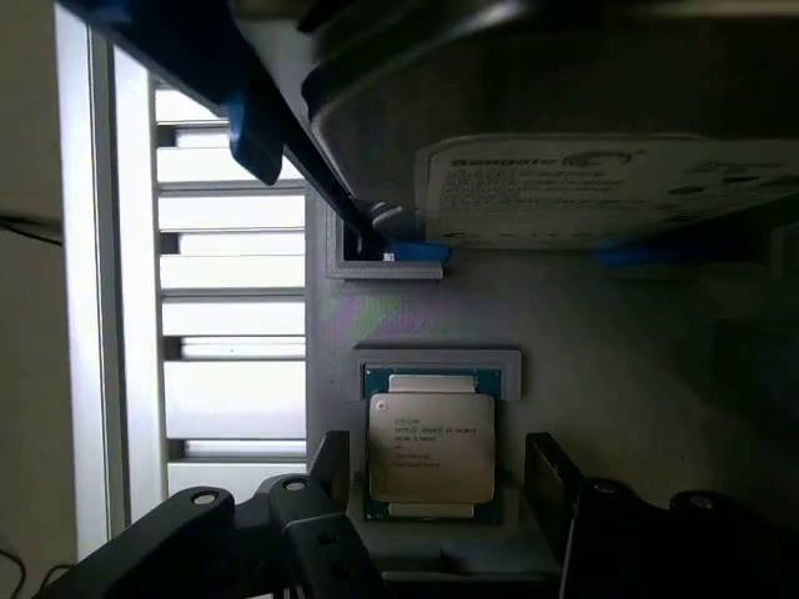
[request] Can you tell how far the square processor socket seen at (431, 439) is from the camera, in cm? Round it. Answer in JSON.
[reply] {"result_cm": 16}
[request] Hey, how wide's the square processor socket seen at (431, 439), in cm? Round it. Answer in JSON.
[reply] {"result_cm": 4}
